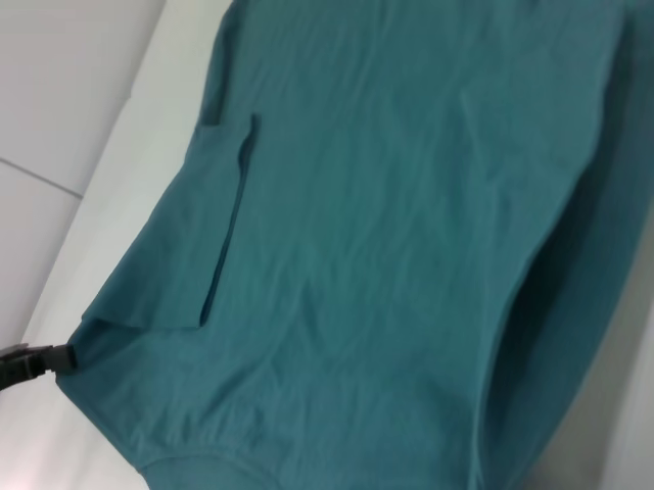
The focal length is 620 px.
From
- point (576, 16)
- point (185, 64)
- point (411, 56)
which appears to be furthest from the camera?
point (185, 64)

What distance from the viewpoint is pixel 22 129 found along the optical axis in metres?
0.898

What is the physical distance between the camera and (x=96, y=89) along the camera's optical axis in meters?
0.965

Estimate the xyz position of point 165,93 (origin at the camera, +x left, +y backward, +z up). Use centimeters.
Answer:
(21.2, -79.0, 19.7)

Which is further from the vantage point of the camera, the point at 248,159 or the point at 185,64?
the point at 185,64

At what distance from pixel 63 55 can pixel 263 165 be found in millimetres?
604

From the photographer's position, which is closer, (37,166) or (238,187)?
(238,187)

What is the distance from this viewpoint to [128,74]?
39.08 inches

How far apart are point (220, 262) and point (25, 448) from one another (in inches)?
14.16

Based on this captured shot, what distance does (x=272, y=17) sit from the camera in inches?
23.67

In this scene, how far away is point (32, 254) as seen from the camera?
0.904m

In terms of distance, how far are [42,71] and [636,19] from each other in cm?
86.4

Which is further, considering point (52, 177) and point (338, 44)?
point (52, 177)

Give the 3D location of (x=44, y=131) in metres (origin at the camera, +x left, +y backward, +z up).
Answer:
(0.422, -0.916, 0.172)

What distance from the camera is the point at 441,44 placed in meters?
0.373

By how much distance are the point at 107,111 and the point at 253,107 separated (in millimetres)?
517

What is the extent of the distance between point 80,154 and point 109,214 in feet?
0.764

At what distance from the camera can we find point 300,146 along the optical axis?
456mm

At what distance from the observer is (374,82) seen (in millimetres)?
413

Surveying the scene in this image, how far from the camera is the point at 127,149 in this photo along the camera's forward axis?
32.50 inches

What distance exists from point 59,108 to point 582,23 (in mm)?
829

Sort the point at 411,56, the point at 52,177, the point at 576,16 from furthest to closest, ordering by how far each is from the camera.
the point at 52,177
the point at 411,56
the point at 576,16

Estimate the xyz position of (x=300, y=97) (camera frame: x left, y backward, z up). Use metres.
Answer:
(0.025, -0.487, 0.119)
